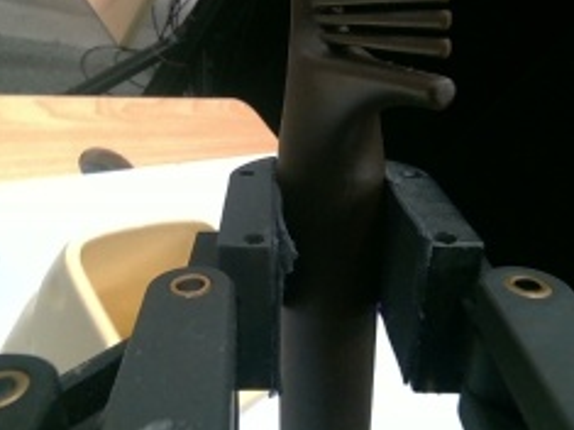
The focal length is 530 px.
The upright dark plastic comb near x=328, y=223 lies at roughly 9.5 cm from the camera.
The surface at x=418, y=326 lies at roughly 8.4 cm from the camera.
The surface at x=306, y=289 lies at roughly 9.9 cm from the camera.
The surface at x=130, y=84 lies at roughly 167.2 cm from the camera.
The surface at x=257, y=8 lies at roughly 142.3 cm from the camera.
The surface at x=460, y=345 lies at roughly 8.5 cm from the camera.
